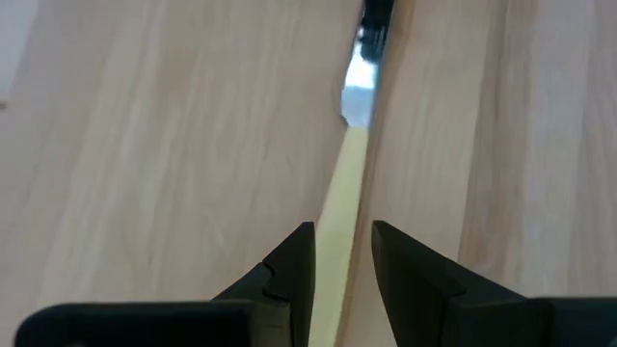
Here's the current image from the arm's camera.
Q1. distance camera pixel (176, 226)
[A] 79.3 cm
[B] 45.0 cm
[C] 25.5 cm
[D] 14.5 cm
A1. [D]

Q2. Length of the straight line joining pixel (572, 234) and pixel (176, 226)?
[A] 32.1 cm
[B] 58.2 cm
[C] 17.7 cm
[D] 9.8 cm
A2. [C]

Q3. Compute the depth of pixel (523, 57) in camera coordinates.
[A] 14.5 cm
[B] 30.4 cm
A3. [A]

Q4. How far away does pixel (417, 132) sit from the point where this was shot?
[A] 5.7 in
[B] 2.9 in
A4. [A]

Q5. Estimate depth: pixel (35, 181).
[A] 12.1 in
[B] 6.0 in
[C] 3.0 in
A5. [B]

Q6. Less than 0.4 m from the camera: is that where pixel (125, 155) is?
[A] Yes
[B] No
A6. [A]

